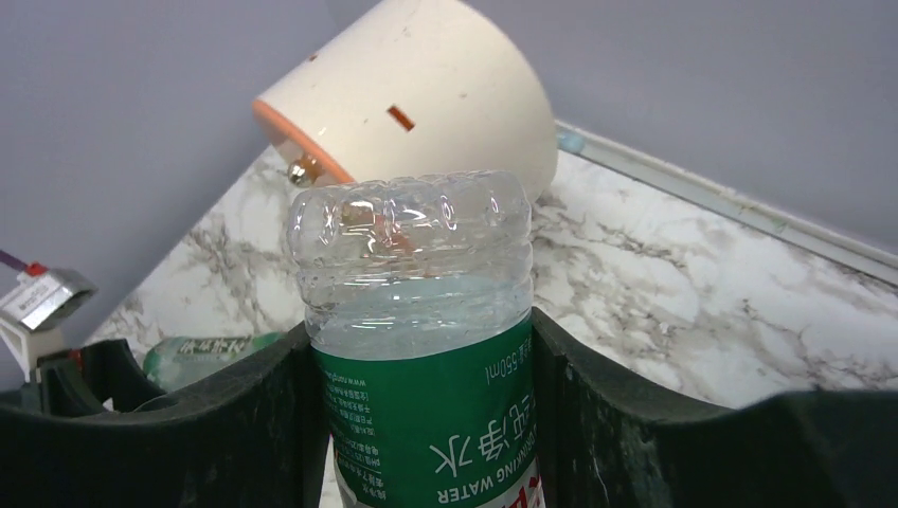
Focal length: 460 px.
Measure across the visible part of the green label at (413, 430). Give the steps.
True size ~ 4.7 cm
Endpoints: (335, 443), (532, 412)
Size in the image = sqrt((532 - 335)**2 + (443 - 412)**2) = 199 px
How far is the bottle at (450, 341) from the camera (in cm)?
10.4
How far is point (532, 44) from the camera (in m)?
0.522
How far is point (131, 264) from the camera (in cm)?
64.5
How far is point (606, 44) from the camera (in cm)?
45.9
